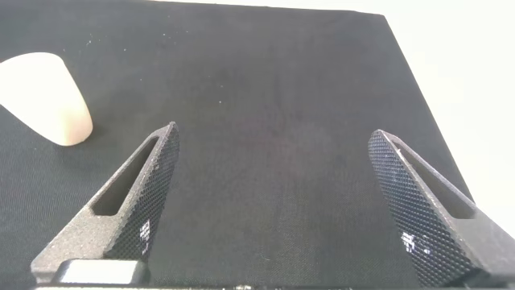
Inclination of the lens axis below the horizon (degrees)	53 deg
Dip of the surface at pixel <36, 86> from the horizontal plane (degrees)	9 deg
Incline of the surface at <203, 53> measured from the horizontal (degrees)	1 deg
